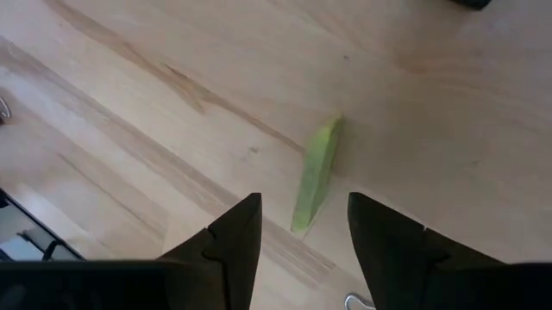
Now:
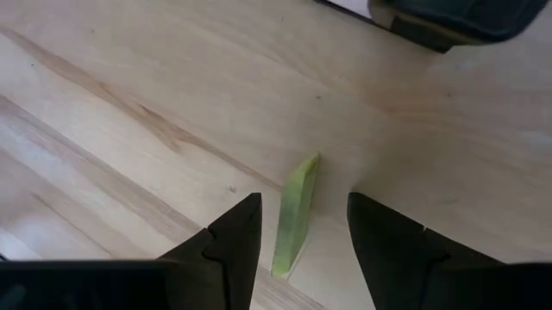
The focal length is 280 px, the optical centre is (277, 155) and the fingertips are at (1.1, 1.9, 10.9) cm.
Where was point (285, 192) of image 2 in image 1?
[306, 153]
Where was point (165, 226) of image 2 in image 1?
[185, 185]
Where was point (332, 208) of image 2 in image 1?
[352, 171]
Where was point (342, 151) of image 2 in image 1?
[366, 113]
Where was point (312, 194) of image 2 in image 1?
[334, 157]
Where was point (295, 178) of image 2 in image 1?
[317, 140]
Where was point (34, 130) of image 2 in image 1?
[61, 91]
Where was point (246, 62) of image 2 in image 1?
[273, 21]
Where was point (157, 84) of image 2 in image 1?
[183, 44]
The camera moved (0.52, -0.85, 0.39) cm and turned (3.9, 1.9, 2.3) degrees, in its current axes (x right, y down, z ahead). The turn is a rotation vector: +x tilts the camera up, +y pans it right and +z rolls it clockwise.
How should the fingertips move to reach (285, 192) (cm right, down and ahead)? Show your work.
Match in image 1: (306, 153)
Lens distortion: small
With the camera's turn undone = (306, 153) rotated by (-3.9, -1.9, -2.3) degrees = (297, 171)
Shift in y = 171 − 192 = -21 px
Pixels from centre = 171 − 155 = 16 px
Depth = (focal length × move down − pixels from centre × move ahead) ÷ shift = (280 × (-0.85) − 16 × 0.39) ÷ (-21) = (-238 − 6.24) ÷ (-21) = -244.24 ÷ (-21) = 11.6 cm
Right of the camera = (x − centre x) × depth ÷ focal length = (285 − 277) × 11.6 ÷ 280 = 0.3 cm
Down from the camera = (y − centre y) × depth ÷ focal length = (192 − 155) × 11.6 ÷ 280 = 1.5 cm
Offset = (right, down, depth) − fingertips = (0.3, 1.5, 11.6) − (1.1, 1.9, 10.9) = (-0.8, -0.4, 0.7) cm
Between the fingers? maybe
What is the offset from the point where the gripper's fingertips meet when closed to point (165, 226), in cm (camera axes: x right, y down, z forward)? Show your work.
Match in image 1: (185, 185)
Lens distortion: small
With the camera's turn undone = (185, 185) rotated by (-3.9, -1.9, -2.3) degrees = (175, 209)
Shift in y = 209 − 226 = -17 px
Pixels from centre = 209 − 155 = 54 px
Depth = (focal length × move down − pixels from centre × move ahead) ÷ shift = (280 × (-0.85) − 54 × 0.39) ÷ (-17) = (-238 − 21.06) ÷ (-17) = -259.06 ÷ (-17) = 15.2 cm
Right of the camera = (x − centre x) × depth ÷ focal length = (165 − 277) × 15.2 ÷ 280 = -6.1 cm
Down from the camera = (y − centre y) × depth ÷ focal length = (226 − 155) × 15.2 ÷ 280 = 3.9 cm
Offset = (right, down, depth) − fingertips = (-6.1, 3.9, 15.2) − (1.1, 1.9, 10.9) = (-7.2, 2.0, 4.3) cm
Between the fingers? no
